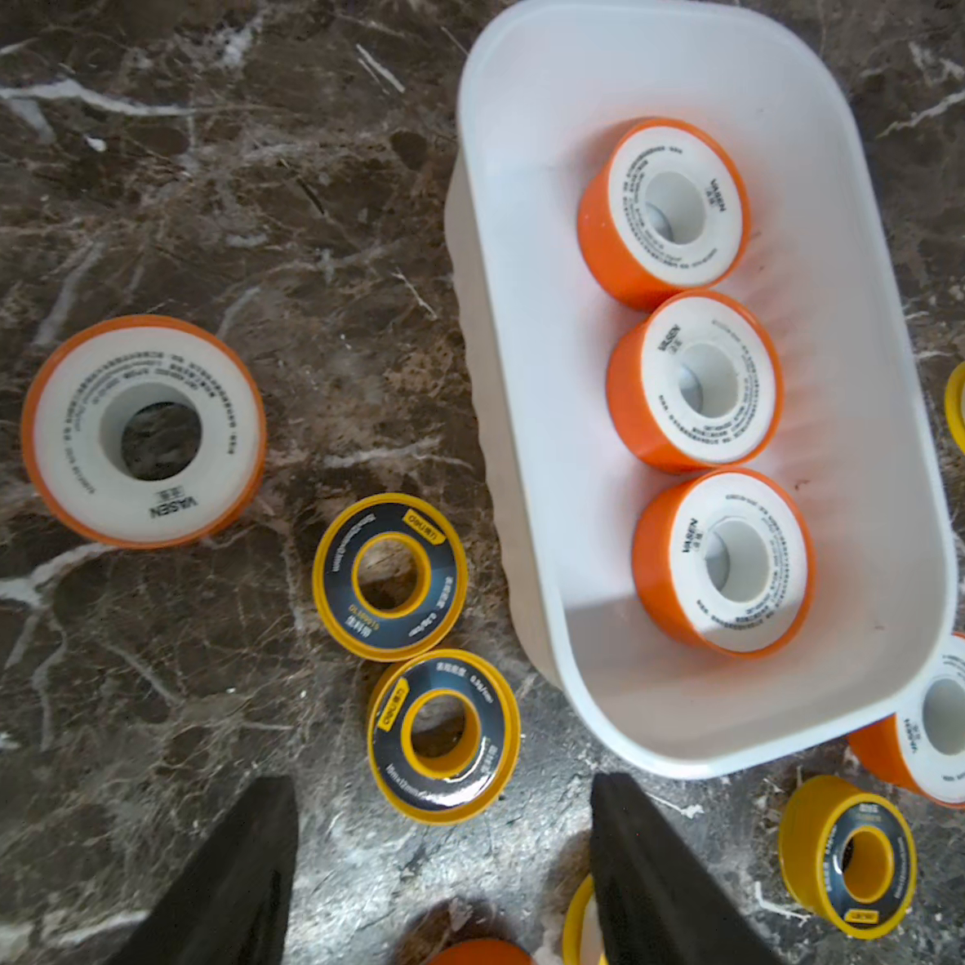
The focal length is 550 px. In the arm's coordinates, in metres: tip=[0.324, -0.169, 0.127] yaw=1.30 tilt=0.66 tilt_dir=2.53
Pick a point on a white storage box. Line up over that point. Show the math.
White storage box: at (518, 406)
Where the gripper would land: (362, 677)
Offset right in the image ≈ 0.038 m
Offset up in the image ≈ 0.083 m
Image right, in the arm's axes = (cos(yaw), sin(yaw)) = (cos(1.30), sin(1.30)) = (0.267, 0.964)
Image up, in the arm's axes = (-sin(yaw), cos(yaw)) = (-0.964, 0.267)
Move = offset right × image right + offset up × image up = 0.038 × (0.267, 0.964) + 0.083 × (-0.964, 0.267) = (-0.070, 0.059) m
Target = tip + move = (0.324, -0.169) + (-0.070, 0.059) = (0.254, -0.110) m
Distance to move = √((-0.070)² + 0.059²) = 0.092 m
Lined up before moving (within 0.02 m)? 0.092 ≥ 0.02, so no
